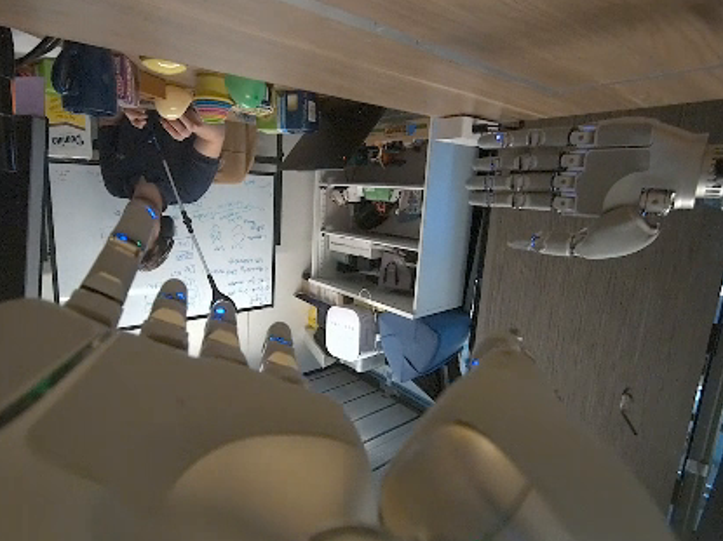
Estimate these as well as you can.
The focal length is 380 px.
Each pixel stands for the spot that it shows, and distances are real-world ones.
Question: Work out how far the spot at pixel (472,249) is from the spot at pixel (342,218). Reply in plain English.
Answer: Estimated: 0.80 m.

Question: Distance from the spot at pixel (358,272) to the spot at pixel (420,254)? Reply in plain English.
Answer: 0.64 m

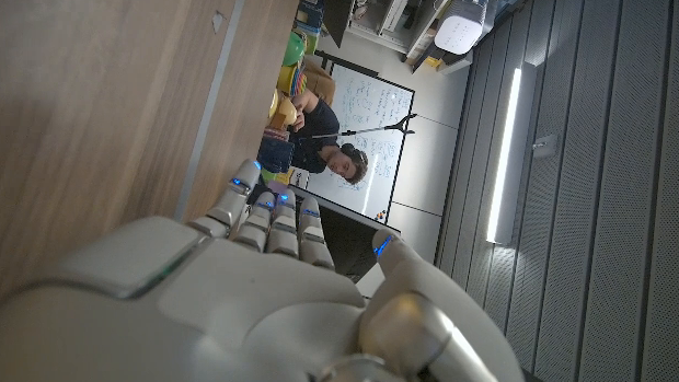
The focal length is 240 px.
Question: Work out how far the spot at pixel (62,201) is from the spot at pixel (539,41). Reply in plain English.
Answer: Estimated: 2.55 m.

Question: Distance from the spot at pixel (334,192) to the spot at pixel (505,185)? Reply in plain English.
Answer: 1.23 m

